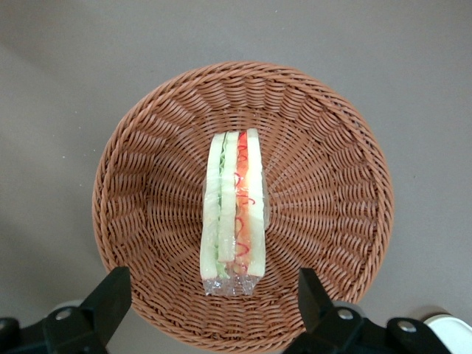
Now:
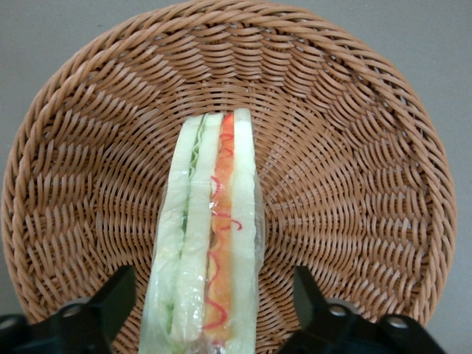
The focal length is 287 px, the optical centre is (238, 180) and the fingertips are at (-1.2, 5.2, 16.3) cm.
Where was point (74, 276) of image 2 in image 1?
[134, 245]
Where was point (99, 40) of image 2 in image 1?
[162, 86]
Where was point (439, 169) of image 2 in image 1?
[381, 167]
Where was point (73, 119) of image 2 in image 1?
[140, 136]
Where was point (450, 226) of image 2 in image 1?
[390, 204]
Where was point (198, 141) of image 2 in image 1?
[224, 150]
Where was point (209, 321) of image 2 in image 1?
[239, 252]
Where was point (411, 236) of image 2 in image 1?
[367, 213]
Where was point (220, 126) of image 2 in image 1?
[237, 140]
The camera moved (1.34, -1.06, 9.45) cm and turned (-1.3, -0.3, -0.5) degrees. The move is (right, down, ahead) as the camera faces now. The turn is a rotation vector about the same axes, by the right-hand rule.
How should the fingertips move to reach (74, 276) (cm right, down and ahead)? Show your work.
In image 1: (134, 245)
Lens distortion: small
With the camera's turn undone = (134, 245) rotated by (1.3, 0.3, 0.5) degrees = (136, 237)
Shift in x = 136 − 74 = 62 px
Pixels from centre = 136 − 238 = -102 px
Depth = (focal length × move right − pixels from centre × move ahead) / shift = (287 × 1.34 − (-102) × 9.45) / 62 = (384.58 − (-963.9)) / 62 = 1348.48 / 62 = 21.7 cm
Right of the camera = (x − centre x) × depth / focal length = (74 − 238) × 21.7 / 287 = -12.4 cm
Down from the camera = (y − centre y) × depth / focal length = (276 − 180) × 21.7 / 287 = 7.3 cm
Offset = (right, down, depth) − fingertips = (-12.4, 7.3, 21.7) − (-1.2, 5.2, 16.3) = (-11.2, 2.1, 5.4) cm
Between the fingers? no
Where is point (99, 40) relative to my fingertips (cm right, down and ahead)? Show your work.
In image 1: (162, 86)
Lens distortion: small
With the camera's turn undone = (162, 86) rotated by (1.3, 0.3, 0.5) degrees = (164, 78)
Shift in x = 164 − 99 = 65 px
Pixels from centre = 164 − 238 = -74 px
Depth = (focal length × move right − pixels from centre × move ahead) / shift = (287 × 1.34 − (-74) × 9.45) / 65 = (384.58 − (-699.3)) / 65 = 1083.88 / 65 = 16.7 cm
Right of the camera = (x − centre x) × depth / focal length = (99 − 238) × 16.7 / 287 = -8.1 cm
Down from the camera = (y − centre y) × depth / focal length = (40 − 180) × 16.7 / 287 = -8.1 cm
Offset = (right, down, depth) − fingertips = (-8.1, -8.1, 16.7) − (-1.2, 5.2, 16.3) = (-6.9, -13.3, 0.4) cm
Between the fingers? no
